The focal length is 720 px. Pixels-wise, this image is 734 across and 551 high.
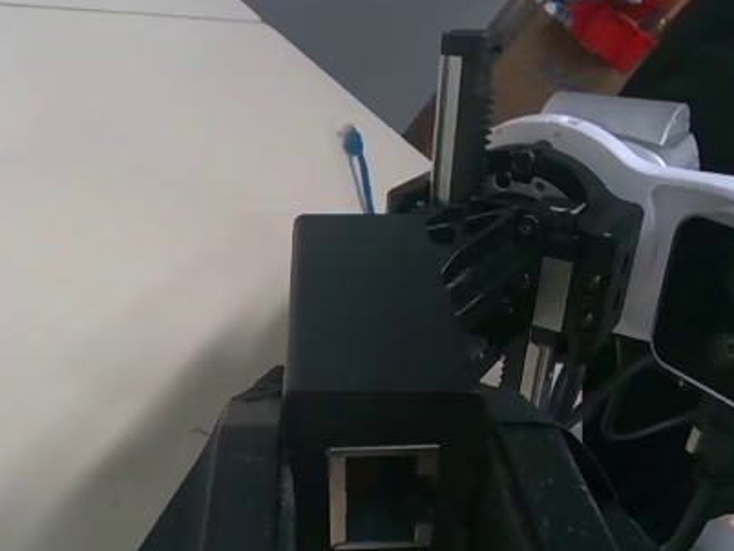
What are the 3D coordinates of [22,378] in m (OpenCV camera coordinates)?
(-0.100, 0.030, 0.199)

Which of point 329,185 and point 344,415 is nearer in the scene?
point 344,415

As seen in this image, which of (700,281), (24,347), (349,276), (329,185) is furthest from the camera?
(329,185)

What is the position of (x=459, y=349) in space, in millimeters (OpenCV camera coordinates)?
(10, 8, 82)

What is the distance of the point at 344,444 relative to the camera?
74 millimetres

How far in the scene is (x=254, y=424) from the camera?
0.078 meters

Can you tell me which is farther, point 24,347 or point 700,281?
point 24,347

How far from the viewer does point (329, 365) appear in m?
0.078

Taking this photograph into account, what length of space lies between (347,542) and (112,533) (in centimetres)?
13.0

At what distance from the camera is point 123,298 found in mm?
257

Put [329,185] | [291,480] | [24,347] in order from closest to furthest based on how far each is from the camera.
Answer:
1. [291,480]
2. [24,347]
3. [329,185]

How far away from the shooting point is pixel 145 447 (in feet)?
0.692

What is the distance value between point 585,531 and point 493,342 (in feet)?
0.400

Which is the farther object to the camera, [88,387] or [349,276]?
[88,387]

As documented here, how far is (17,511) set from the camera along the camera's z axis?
0.168 m

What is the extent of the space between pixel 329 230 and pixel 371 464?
50mm

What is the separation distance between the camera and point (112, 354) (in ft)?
0.759

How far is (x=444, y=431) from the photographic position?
0.243 feet

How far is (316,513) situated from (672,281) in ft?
0.411

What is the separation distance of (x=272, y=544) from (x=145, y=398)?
0.585 ft

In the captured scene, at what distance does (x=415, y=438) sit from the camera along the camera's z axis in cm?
7.4

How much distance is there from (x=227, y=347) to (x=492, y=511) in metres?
0.214

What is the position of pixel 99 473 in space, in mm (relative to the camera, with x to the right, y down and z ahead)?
(-75, 56, 193)
